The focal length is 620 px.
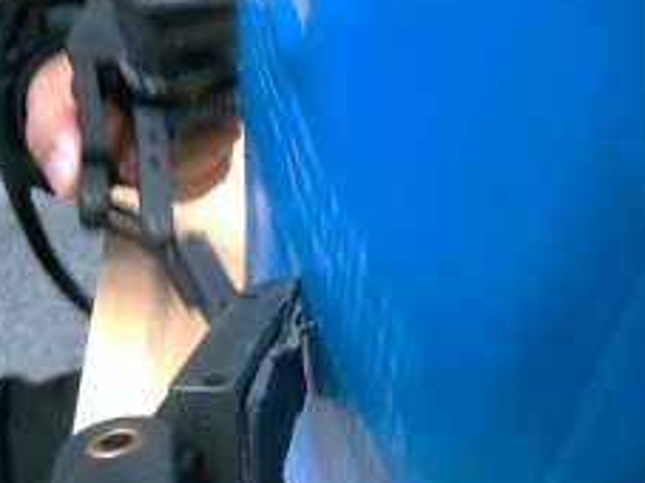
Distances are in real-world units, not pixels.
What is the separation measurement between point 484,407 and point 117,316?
0.290 meters

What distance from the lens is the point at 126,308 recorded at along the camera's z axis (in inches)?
12.88

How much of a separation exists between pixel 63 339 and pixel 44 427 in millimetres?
840

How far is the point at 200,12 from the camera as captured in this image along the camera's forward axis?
198 mm

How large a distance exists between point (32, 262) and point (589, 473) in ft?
4.496

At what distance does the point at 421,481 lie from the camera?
7.1 centimetres

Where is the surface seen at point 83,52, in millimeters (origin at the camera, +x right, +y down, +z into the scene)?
(-83, -67, 235)

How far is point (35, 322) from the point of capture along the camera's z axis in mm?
1162

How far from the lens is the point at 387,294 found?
0.230 ft

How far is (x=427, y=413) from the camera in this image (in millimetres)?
67

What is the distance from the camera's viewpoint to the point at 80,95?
0.766ft

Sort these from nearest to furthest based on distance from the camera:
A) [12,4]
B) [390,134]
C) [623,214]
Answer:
[623,214]
[390,134]
[12,4]

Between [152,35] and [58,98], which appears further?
[58,98]

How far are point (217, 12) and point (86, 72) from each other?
0.062 meters

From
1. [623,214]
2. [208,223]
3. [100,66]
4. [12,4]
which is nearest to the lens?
[623,214]

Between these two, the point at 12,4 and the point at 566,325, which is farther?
the point at 12,4

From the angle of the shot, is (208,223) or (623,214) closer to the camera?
(623,214)

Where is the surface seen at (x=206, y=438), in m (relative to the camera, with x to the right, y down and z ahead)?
(-0.013, 0.023, 0.073)

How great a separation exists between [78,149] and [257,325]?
0.175 m

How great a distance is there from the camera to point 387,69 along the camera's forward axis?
0.061 metres

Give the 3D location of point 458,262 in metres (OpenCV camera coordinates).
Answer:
(0.013, 0.002, 0.056)

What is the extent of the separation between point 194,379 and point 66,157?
18.5 centimetres

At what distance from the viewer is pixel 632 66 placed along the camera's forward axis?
0.037 meters
